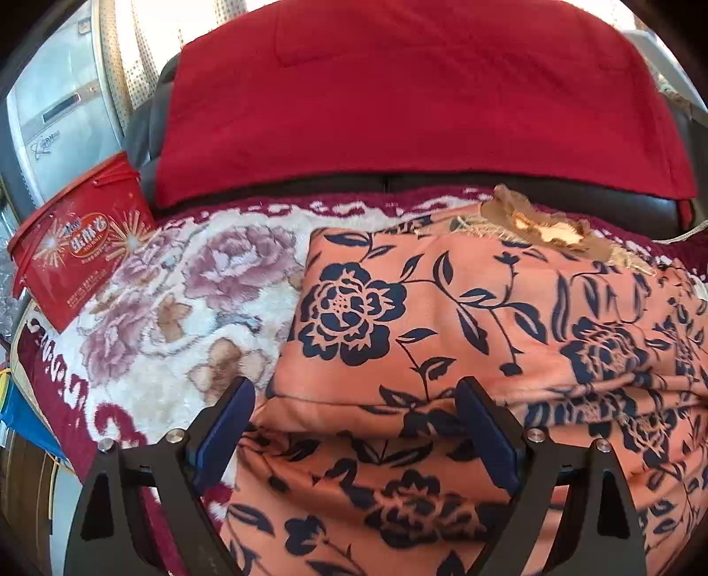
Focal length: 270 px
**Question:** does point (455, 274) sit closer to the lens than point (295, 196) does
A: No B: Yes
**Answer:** B

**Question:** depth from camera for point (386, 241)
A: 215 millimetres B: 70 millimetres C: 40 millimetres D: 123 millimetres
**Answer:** A

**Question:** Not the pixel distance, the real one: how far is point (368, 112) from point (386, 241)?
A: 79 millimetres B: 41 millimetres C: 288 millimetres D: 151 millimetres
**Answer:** C

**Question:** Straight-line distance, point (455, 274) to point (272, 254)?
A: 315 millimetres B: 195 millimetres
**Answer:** B

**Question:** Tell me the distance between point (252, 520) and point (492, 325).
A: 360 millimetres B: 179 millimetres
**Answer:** B

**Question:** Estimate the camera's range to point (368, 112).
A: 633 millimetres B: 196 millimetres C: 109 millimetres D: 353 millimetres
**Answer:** D

